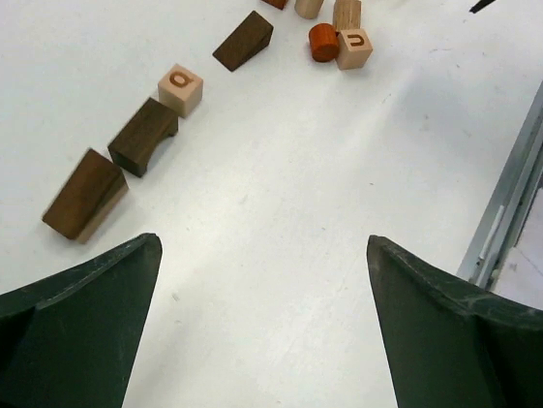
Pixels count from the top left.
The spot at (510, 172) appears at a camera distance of 43 centimeters.
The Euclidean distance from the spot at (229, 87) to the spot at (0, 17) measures 22 centimeters.
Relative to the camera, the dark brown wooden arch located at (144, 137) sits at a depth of 32 centimeters.
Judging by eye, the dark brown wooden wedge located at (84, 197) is 28 centimeters from the camera.
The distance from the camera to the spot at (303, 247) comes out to 35 centimeters.
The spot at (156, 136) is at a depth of 32 centimeters.
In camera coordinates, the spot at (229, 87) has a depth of 39 centimeters.
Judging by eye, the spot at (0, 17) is 36 centimeters from the camera.
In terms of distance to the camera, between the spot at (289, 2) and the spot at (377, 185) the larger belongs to the spot at (289, 2).
